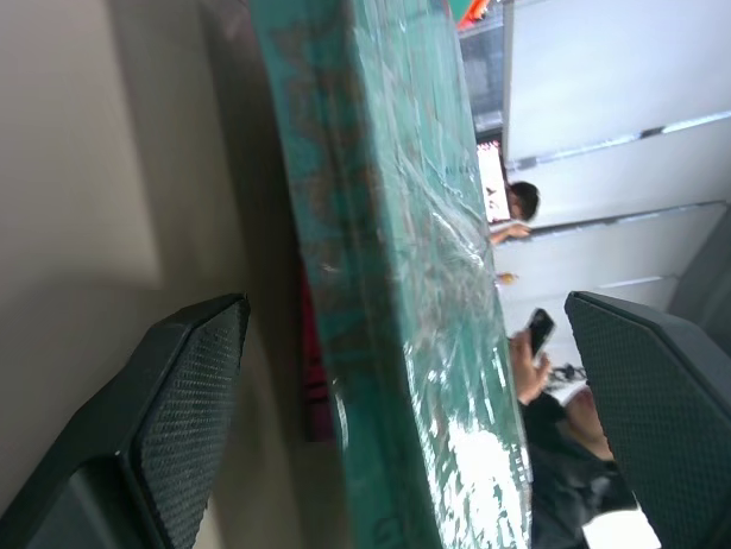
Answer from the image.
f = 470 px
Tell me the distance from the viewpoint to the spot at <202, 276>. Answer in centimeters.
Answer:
roughly 10.7 centimeters
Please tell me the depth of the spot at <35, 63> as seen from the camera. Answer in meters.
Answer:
roughly 0.074 meters
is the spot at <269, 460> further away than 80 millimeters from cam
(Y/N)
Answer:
Y
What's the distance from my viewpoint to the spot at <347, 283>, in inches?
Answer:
roughly 3.4 inches
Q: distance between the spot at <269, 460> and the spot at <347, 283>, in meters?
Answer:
roughly 0.062 meters
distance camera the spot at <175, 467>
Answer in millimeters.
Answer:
roughly 66 millimeters
